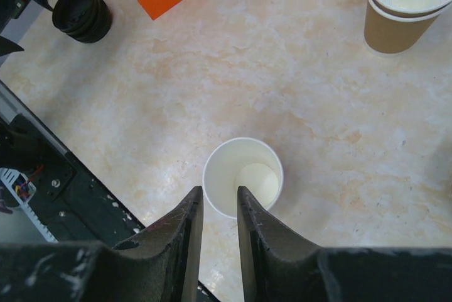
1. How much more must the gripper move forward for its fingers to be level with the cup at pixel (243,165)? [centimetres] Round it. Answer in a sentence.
Along where the gripper points, the separation between its tips and the cup at pixel (243,165) is 15 centimetres.
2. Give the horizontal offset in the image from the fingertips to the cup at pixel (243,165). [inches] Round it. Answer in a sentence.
With respect to the gripper tips, the lateral displacement of the cup at pixel (243,165) is 1 inch to the right.
